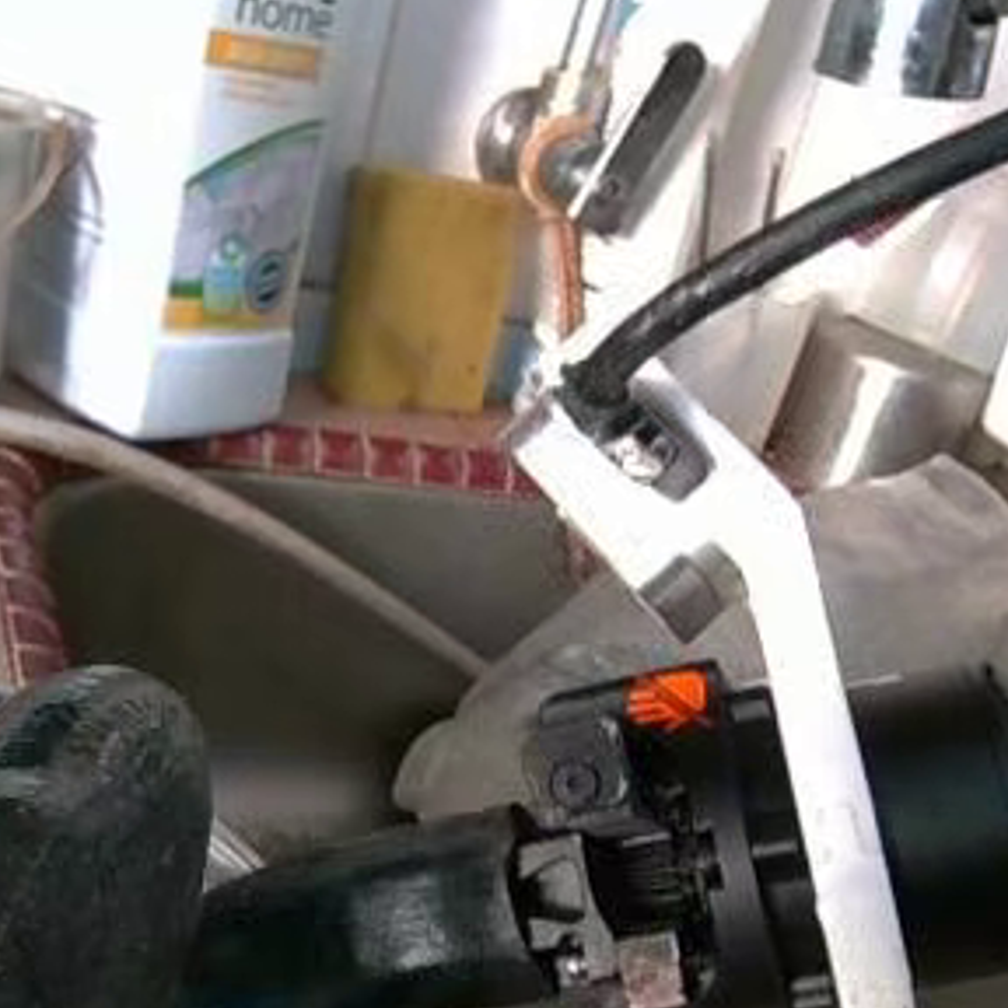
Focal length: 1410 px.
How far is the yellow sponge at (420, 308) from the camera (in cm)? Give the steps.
True span ~ 9.0 cm
Endpoints: (407, 408), (439, 176)
Span in the image = sqrt((439 - 407)**2 + (408 - 176)**2) = 234 px
Distance = focal length * true span / span in the image = 1410 * 9.0 / 234 = 54.2 cm
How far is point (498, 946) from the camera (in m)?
0.19
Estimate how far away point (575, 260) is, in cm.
54.8
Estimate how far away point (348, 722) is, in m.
0.55
